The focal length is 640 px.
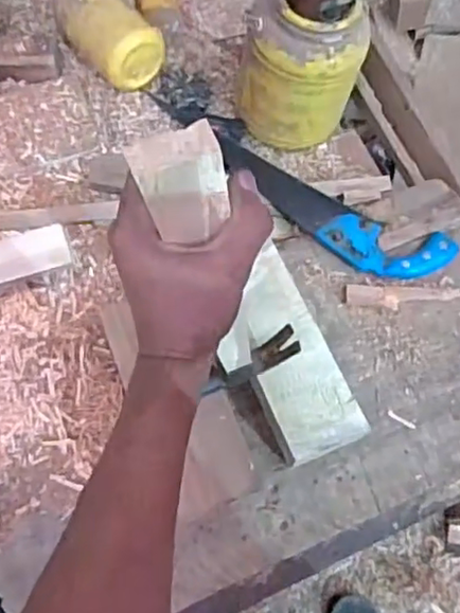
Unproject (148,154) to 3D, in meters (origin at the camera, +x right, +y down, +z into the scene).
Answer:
(-0.039, -0.074, 0.309)

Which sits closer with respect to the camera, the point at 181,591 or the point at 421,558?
the point at 181,591

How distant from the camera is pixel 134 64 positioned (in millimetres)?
853

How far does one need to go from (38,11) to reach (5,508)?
68.9 cm

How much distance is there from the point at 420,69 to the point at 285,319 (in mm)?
693

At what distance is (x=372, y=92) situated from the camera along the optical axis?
1002 millimetres

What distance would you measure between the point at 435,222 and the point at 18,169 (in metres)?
0.56

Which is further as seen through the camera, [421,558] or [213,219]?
[421,558]

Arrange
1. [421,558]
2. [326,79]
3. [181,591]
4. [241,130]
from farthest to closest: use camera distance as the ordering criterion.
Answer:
[421,558], [241,130], [326,79], [181,591]

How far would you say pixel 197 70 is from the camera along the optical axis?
965 mm

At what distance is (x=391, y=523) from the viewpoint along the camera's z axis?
1.11m

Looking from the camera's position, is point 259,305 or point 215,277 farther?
point 259,305

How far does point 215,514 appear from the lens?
72.8cm

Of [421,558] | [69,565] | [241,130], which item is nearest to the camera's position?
[69,565]

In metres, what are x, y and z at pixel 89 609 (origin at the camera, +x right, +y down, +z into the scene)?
(-0.073, 0.158, 0.343)

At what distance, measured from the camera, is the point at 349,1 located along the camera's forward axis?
75.4cm

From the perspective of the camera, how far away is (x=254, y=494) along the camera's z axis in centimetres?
74.6

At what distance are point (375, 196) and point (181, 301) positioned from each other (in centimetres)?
58.1

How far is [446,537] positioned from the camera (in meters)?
1.40

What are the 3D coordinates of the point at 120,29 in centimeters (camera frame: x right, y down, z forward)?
(-14.1, -35.8, 81.5)

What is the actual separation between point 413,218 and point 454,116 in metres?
0.45

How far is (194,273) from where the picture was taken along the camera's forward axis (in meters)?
0.37

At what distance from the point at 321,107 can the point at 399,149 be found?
0.21 meters
